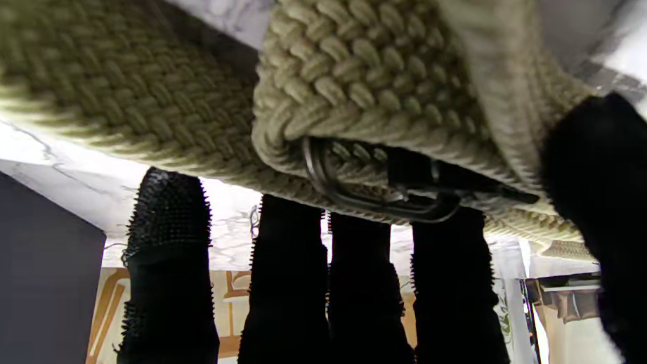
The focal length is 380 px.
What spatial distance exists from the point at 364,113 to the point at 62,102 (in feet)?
0.16

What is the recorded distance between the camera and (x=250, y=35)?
8.9 cm

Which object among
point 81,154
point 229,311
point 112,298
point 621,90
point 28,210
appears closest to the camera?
point 621,90

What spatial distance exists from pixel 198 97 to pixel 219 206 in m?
0.14

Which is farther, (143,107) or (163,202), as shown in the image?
(163,202)

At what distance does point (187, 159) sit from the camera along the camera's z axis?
0.09 meters

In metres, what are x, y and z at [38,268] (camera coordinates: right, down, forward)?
(-0.136, 0.041, 0.198)

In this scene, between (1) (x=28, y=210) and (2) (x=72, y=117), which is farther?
(1) (x=28, y=210)

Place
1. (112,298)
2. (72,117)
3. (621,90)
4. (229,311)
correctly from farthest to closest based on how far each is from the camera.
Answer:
(229,311) > (112,298) > (621,90) > (72,117)

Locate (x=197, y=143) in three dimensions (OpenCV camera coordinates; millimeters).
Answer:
(-27, -8, 86)

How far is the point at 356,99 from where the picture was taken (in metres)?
0.07

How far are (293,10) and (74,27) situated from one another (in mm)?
37

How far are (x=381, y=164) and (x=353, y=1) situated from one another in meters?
0.04

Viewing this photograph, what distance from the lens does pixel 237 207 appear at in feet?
0.75

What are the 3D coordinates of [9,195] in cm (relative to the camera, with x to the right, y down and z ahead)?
(-13.1, 0.5, 17.3)

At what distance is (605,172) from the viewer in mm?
58

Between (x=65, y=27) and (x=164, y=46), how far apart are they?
0.02 metres

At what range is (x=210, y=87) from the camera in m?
0.09

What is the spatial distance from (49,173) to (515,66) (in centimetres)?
18.1

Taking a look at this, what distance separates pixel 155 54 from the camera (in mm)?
82

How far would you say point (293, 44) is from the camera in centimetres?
7.0

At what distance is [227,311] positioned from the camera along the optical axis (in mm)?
667

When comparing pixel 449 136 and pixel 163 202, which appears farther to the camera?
pixel 163 202
